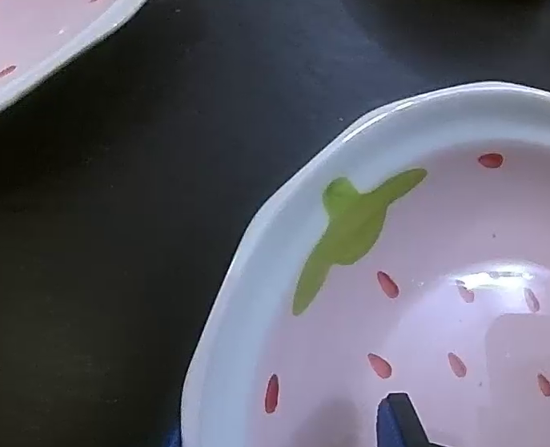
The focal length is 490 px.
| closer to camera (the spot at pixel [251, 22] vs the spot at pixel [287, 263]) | The spot at pixel [287, 263] |
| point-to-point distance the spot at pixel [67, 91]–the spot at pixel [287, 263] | 4 in |
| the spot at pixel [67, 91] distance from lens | 6 in |
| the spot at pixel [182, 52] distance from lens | 6 in |
